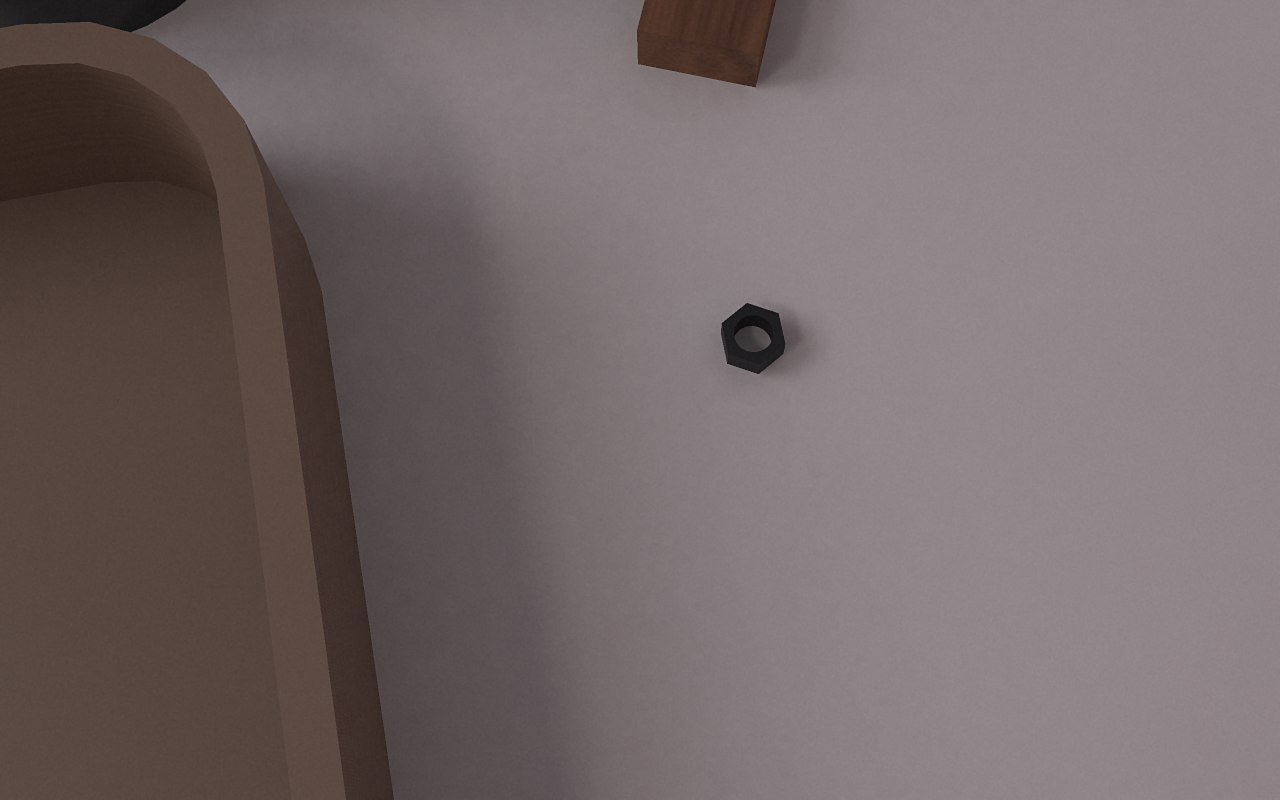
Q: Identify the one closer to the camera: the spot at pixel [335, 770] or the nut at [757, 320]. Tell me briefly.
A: The spot at pixel [335, 770] is closest.
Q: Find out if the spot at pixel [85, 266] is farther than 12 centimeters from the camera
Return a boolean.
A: True
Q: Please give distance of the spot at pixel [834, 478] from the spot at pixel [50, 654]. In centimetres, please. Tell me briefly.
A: roughly 12.8 centimeters
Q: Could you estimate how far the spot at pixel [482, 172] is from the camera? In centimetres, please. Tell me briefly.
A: It's roughly 29.0 centimeters from the lens.
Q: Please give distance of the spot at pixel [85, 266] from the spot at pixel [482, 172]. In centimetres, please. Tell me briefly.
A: They're about 6.9 centimeters apart.
